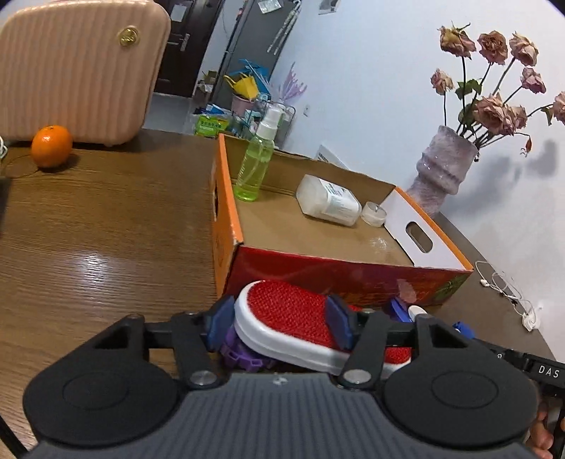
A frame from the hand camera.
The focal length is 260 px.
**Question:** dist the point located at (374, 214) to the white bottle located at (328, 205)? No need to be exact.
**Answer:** 0.12 metres.

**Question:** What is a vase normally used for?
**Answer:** Holding flowers

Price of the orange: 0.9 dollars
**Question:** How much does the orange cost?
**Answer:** 0.9 dollars

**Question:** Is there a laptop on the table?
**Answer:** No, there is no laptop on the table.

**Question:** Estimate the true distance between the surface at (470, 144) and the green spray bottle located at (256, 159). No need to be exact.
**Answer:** 0.54 metres.

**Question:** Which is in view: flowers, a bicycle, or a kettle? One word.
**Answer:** Flowers

